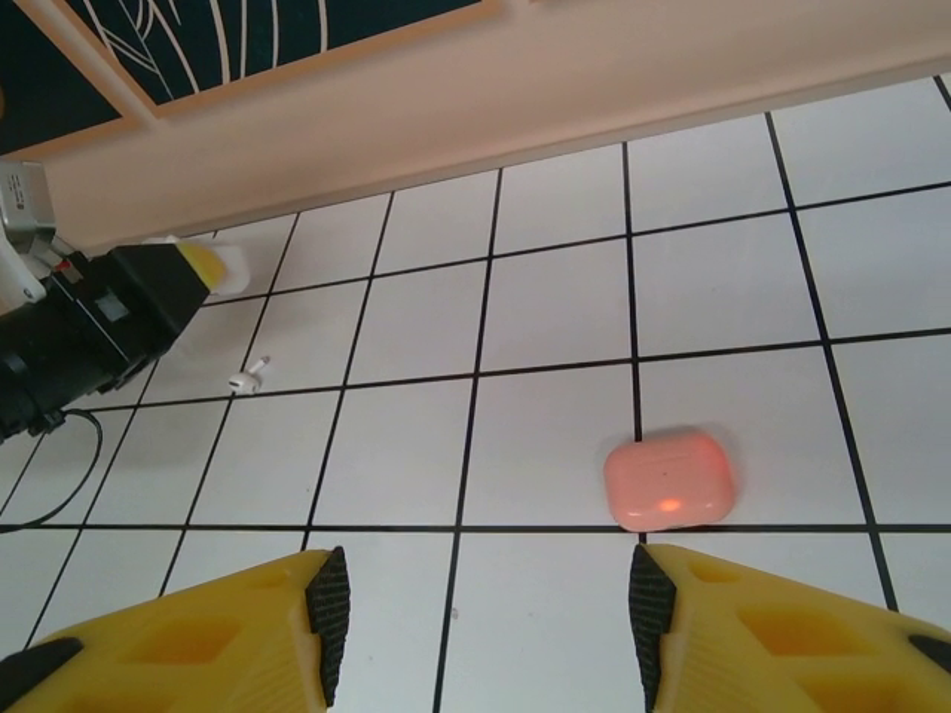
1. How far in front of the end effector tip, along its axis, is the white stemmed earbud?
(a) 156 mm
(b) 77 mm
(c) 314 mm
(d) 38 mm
c
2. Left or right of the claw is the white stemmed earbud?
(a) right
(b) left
b
